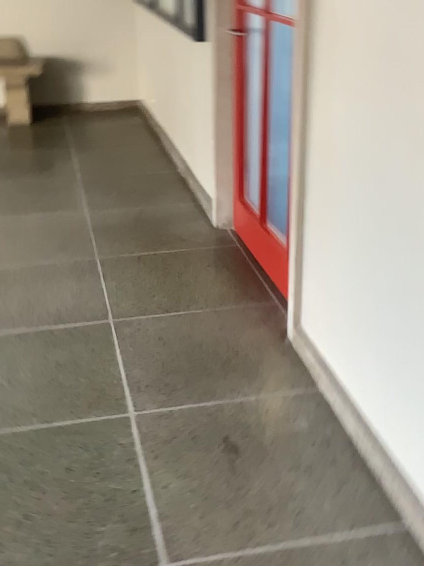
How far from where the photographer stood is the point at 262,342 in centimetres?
302

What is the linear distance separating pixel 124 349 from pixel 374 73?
139 centimetres

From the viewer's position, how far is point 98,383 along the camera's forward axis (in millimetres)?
2757

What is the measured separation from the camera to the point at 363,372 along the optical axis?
239 centimetres

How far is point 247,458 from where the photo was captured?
237 cm

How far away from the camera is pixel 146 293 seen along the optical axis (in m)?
3.42

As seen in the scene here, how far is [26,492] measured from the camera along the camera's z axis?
223 centimetres

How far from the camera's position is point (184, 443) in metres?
2.44

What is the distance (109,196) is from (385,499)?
283 cm

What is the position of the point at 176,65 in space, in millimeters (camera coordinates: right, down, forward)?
(-214, -1315, 4868)

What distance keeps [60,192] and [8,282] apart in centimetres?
123

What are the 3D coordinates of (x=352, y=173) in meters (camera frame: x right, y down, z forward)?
(0.41, -0.31, 2.33)

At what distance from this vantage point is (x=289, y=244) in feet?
9.65

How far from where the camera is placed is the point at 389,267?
2.14m

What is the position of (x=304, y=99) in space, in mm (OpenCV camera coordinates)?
(300, -600, 2630)
